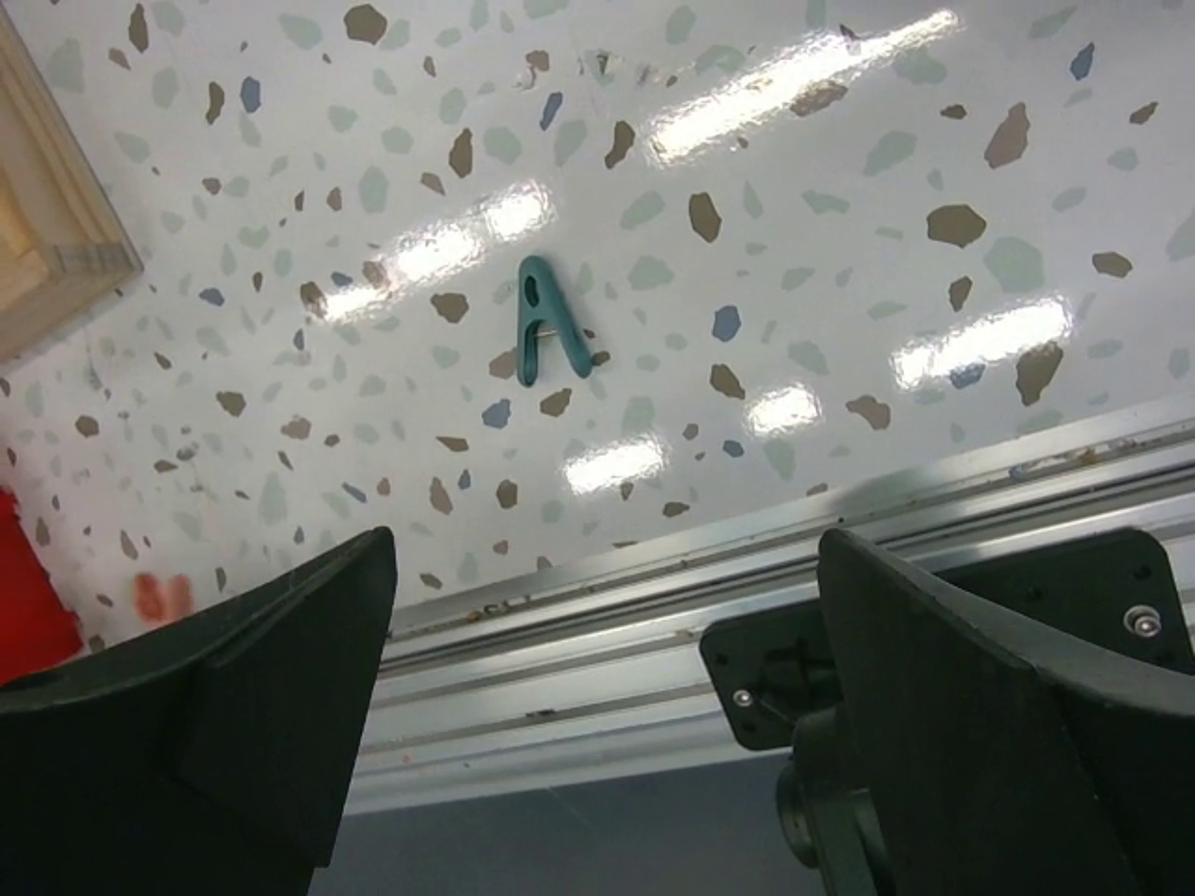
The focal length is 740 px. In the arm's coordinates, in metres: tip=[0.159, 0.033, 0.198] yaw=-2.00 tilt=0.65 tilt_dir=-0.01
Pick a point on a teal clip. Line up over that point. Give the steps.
Teal clip: pixel (542, 299)
Spot straight below the gripper: (737, 380)
Error right in the image ~ -0.086 m
Error up in the image ~ 0.034 m
Image right, in the arm's axes = (cos(yaw), sin(yaw)) = (cos(-2.00), sin(-2.00)) = (-0.416, -0.909)
Image up, in the arm's axes = (-sin(yaw), cos(yaw)) = (0.909, -0.416)
Move = error right * image right + error up * image up = -0.086 * (-0.416, -0.909) + 0.034 * (0.909, -0.416) = (0.067, 0.064) m
New position = tip + move = (0.159, 0.033) + (0.067, 0.064) = (0.226, 0.097) m
Length of the move = sqrt(0.067**2 + 0.064**2) = 0.093 m
Lined up already (within 0.02 m)? 0.093 >= 0.02, so no
